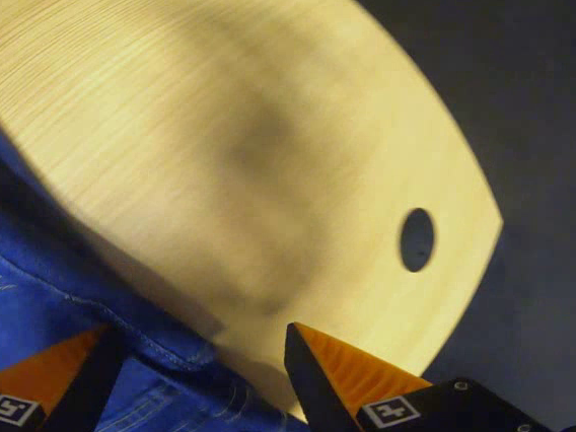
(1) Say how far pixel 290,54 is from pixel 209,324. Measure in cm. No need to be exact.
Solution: 18 cm
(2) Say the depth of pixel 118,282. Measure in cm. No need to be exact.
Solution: 13 cm
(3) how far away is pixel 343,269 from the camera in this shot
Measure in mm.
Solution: 190 mm
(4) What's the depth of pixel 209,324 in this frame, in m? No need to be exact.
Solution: 0.15 m
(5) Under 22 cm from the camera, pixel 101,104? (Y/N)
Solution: Y
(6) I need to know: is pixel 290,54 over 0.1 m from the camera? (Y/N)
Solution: Y
